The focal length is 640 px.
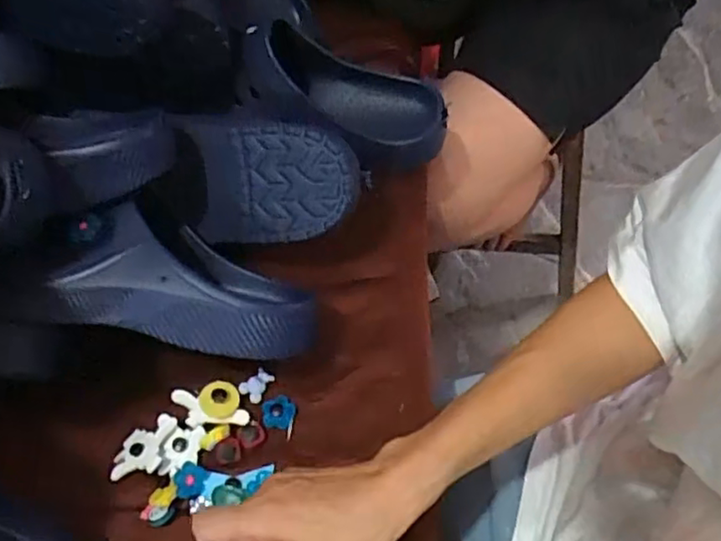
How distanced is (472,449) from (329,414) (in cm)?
13.4

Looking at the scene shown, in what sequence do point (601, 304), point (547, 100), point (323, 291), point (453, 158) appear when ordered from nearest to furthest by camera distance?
point (601, 304), point (323, 291), point (453, 158), point (547, 100)

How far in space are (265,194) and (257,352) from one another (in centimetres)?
13.2

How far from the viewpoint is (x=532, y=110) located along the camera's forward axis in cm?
78.3

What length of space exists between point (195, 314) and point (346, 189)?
14.6 centimetres

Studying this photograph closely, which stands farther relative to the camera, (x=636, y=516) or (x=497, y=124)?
(x=497, y=124)

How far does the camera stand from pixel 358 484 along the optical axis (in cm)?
37.3

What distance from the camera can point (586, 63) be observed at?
765 mm

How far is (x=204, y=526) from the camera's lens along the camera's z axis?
374mm

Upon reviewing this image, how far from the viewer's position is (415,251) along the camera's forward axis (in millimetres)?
571

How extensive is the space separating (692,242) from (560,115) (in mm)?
457

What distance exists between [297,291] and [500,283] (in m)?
0.870

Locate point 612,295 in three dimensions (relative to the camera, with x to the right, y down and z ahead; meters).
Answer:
(0.157, 0.016, 0.412)

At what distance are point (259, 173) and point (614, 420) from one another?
0.340 meters

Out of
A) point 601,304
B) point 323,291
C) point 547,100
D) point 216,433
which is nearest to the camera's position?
point 601,304

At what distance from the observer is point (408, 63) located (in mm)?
750

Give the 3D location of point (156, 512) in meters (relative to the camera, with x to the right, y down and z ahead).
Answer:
(-0.142, 0.169, 0.440)

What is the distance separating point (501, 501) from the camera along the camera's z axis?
1.832 feet

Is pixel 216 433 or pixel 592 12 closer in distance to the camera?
pixel 216 433

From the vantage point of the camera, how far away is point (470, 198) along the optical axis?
71.4 cm

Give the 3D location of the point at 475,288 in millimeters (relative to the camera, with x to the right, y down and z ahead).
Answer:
(233, 37, 1320)

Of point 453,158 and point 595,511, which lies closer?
point 595,511

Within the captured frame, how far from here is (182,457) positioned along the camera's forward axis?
469 mm
